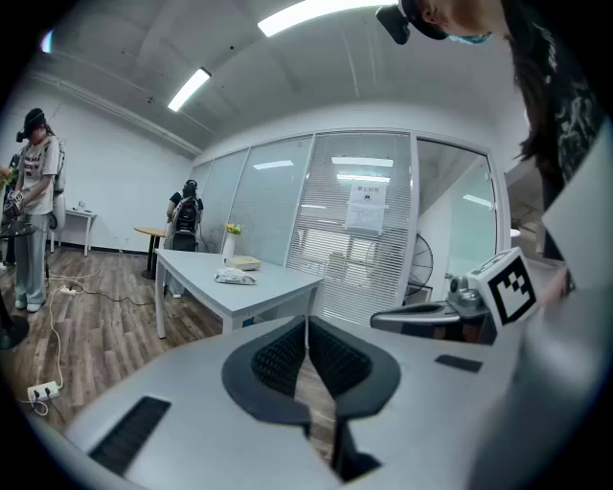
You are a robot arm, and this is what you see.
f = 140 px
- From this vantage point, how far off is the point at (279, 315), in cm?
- The depth is 146.9 cm.
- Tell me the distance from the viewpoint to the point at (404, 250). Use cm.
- Estimated at 109.0 cm.
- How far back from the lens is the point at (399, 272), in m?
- 1.088 m.
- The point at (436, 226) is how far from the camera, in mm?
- The point at (436, 226) sits about 1951 mm away.
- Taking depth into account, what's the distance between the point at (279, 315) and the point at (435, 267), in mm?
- It comes to 2600 mm.
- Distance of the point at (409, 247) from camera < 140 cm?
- yes
